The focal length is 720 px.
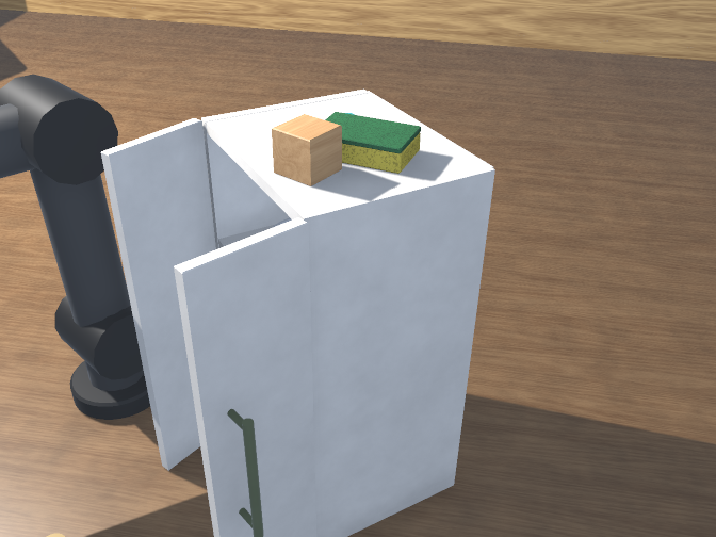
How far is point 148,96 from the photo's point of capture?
2.285m

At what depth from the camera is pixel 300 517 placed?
856 mm

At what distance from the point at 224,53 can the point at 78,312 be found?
6.029 feet

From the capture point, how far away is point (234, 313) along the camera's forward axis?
0.640 metres

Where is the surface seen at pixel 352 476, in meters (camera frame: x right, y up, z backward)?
(-0.007, -0.256, -0.888)

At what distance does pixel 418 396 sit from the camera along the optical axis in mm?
876

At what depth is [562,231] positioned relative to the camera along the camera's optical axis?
1.620 metres

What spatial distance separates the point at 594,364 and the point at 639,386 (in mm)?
82

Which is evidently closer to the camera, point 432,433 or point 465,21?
point 432,433

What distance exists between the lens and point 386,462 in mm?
910

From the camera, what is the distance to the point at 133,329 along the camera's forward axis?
1.067 meters

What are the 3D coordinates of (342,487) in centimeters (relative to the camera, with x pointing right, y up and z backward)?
(-1.9, -26.9, -88.8)

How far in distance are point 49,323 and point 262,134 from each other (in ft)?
2.351

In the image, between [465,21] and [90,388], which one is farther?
[465,21]

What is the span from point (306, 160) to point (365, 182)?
6.5 centimetres

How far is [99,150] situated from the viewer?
0.912 metres

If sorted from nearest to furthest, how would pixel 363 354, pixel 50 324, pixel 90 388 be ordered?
pixel 363 354, pixel 90 388, pixel 50 324
